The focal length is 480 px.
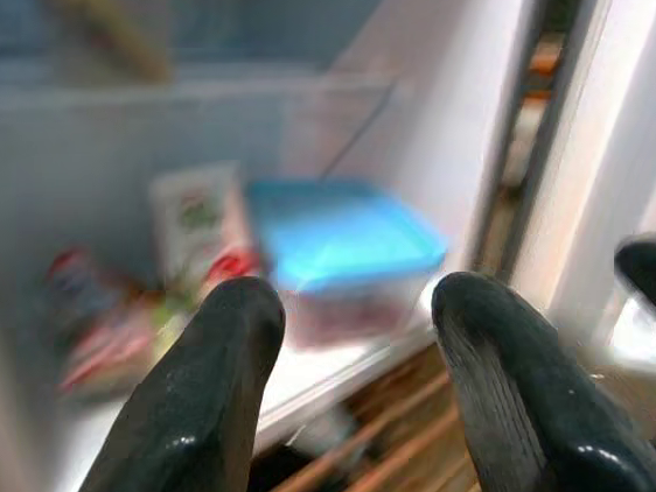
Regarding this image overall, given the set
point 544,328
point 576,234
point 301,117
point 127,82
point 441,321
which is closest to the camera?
point 544,328

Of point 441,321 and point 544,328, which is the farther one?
point 441,321

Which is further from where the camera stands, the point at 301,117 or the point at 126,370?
the point at 301,117

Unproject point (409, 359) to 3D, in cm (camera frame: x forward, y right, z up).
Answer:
(42.9, 7.3, -10.3)

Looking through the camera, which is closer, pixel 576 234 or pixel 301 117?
pixel 576 234

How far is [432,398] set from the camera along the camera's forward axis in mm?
402

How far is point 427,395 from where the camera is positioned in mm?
404

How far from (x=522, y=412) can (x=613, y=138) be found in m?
0.324

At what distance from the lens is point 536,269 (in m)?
0.388

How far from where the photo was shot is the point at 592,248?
350mm

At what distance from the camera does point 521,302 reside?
83 mm

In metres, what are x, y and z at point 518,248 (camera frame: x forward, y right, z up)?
(0.394, 0.158, -0.003)

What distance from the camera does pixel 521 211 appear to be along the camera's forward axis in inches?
15.28

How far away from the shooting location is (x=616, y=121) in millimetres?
321

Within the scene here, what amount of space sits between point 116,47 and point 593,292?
367 mm

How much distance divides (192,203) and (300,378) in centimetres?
16.2

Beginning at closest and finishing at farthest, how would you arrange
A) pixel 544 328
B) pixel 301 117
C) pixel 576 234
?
pixel 544 328 → pixel 576 234 → pixel 301 117

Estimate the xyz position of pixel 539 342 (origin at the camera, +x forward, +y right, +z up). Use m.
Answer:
(0.071, 0.031, -0.014)

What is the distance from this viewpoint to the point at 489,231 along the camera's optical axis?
1.367 ft

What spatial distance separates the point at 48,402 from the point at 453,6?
1.341 ft

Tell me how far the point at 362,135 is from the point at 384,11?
0.114 metres

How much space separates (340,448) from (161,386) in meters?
0.307

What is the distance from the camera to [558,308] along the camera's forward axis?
1.248 feet
